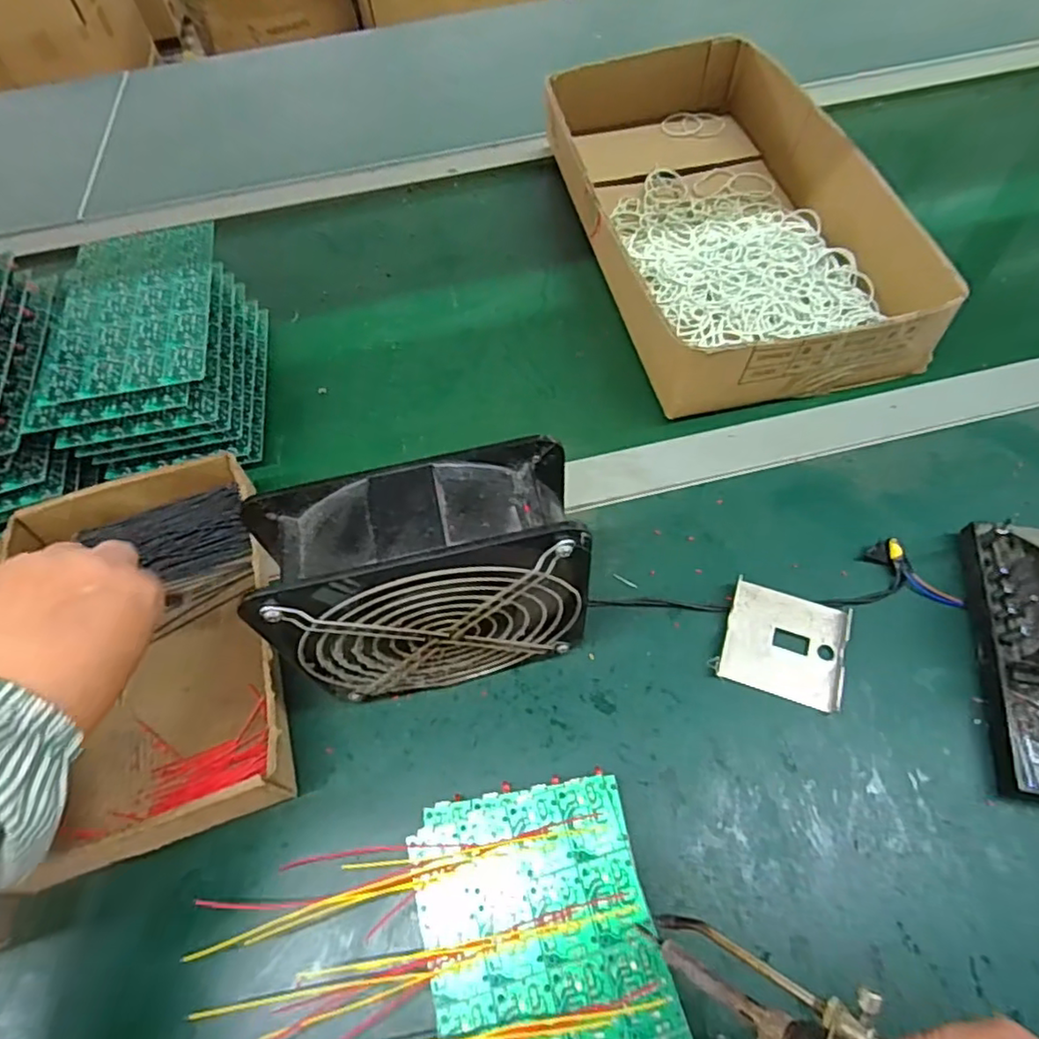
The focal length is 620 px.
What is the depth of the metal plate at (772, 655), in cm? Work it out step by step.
Edge pixels: (725, 629), (844, 667)
Real size: about 7.5 cm
Size in pixels = sqrt((844 - 725)^2 + (667 - 629)^2) = 125 px
Depth = focal length * real size / size in pixels = 620 * 7.5 / 125 = 37.2 cm
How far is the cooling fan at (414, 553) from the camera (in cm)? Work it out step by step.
Edge pixels: (238, 615), (590, 541)
Real size: about 18.8 cm
Size in pixels = sqrt((590 - 238)^2 + (615 - 541)^2) = 360 px
Depth = focal length * real size / size in pixels = 620 * 18.8 / 360 = 32.4 cm
